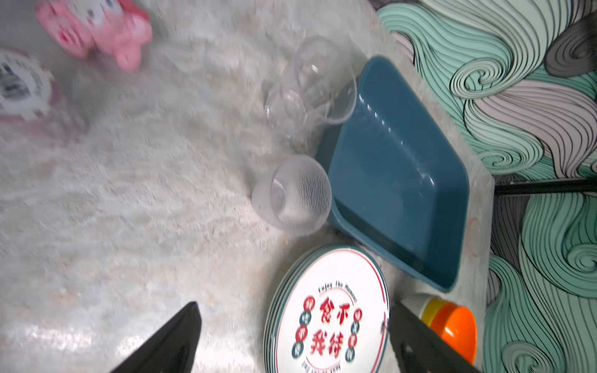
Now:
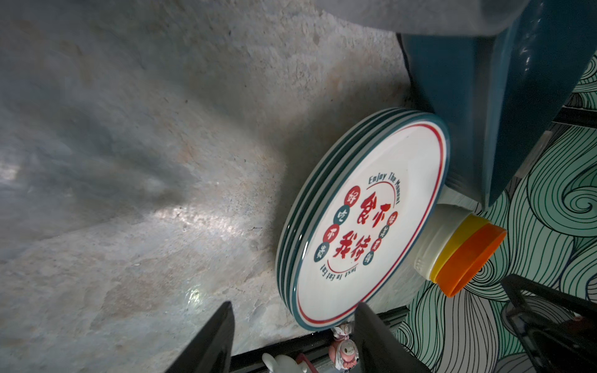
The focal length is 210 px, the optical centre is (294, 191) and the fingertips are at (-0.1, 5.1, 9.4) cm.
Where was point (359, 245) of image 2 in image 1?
[334, 342]
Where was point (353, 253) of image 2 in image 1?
[330, 350]
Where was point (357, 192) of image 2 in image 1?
[312, 299]
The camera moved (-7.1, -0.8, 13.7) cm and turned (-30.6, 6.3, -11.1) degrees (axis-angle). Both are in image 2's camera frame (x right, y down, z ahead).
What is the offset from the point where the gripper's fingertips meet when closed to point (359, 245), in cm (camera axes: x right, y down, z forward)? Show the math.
Same point in image 1: (334, 342)
Lens distortion: small
Without the rotation = (334, 342) rotated by (30.6, -6.3, 11.1) degrees = (291, 211)
Parallax in x = 291 − 359 = -68 px
Pixels from centre = 291 − 294 = -3 px
Depth = (focal length × move right − pixels from centre × move ahead) ÷ parallax = (210 × (-7.1) − (-3) × 13.7) ÷ (-68) = (-1491 − (-41.1)) ÷ (-68) = -1449.9 ÷ (-68) = 21.3 cm
Right of the camera ≈ 6.7 cm
Down from the camera ≈ 5.1 cm
Offset = (right, down, depth) − fingertips = (6.7, 5.1, 21.3) − (-0.1, 5.1, 9.4) = (6.8, 0.0, 11.9) cm
Would closing now pinch that exact spot? no
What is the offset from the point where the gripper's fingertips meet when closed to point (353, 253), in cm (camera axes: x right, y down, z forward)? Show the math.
Same point in image 1: (330, 350)
Lens distortion: small
Without the rotation = (330, 350) rotated by (30.6, -6.3, 11.1) degrees = (286, 216)
Parallax in x = 286 − 353 = -67 px
Pixels from centre = 286 − 294 = -8 px
Depth = (focal length × move right − pixels from centre × move ahead) ÷ parallax = (210 × (-7.1) − (-8) × 13.7) ÷ (-67) = (-1491 − (-109.6)) ÷ (-67) = -1381.4 ÷ (-67) = 20.6 cm
Right of the camera ≈ 5.9 cm
Down from the camera ≈ 5.7 cm
Offset = (right, down, depth) − fingertips = (5.9, 5.7, 20.6) − (-0.1, 5.1, 9.4) = (6.0, 0.6, 11.2) cm
Would closing now pinch that exact spot? no
